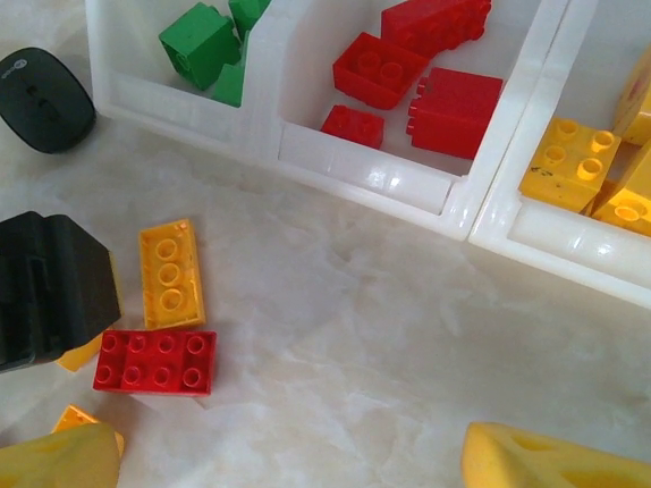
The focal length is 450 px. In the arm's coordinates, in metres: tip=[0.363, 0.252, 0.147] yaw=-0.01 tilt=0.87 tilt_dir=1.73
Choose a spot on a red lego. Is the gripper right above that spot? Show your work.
Red lego: pixel (374, 70)
Going straight down, the gripper lands at: (341, 458)
Offset right in the picture ≈ 0.032 m
Offset up in the picture ≈ 0.213 m
Picture right, in the arm's axes = (cos(yaw), sin(yaw)) = (cos(-0.01), sin(-0.01)) = (1.000, -0.010)
Picture up, in the arm's axes = (-sin(yaw), cos(yaw)) = (0.010, 1.000)
Move = offset right × picture right + offset up × picture up = 0.032 × (1.000, -0.010) + 0.213 × (0.010, 1.000) = (0.034, 0.213) m
Goal = tip + move = (0.363, 0.252) + (0.034, 0.213) = (0.397, 0.465) m
Length of the move = √(0.034² + 0.213²) = 0.216 m
Lined up (within 0.02 m)? 0.216 ≥ 0.02, so no
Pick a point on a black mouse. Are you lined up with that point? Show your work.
Black mouse: pixel (40, 99)
Going straight down, the gripper lands at: (341, 458)
Offset right in the picture ≈ -0.192 m
Offset up in the picture ≈ 0.228 m
Picture right, in the arm's axes = (cos(yaw), sin(yaw)) = (cos(-0.01), sin(-0.01)) = (1.000, -0.010)
Picture up, in the arm's axes = (-sin(yaw), cos(yaw)) = (0.010, 1.000)
Move = offset right × picture right + offset up × picture up = -0.192 × (1.000, -0.010) + 0.228 × (0.010, 1.000) = (-0.190, 0.230) m
Goal = tip + move = (0.363, 0.252) + (-0.190, 0.230) = (0.173, 0.482) m
Length of the move = √((-0.190)² + 0.230²) = 0.298 m
Lined up (within 0.02 m)? 0.298 ≥ 0.02, so no
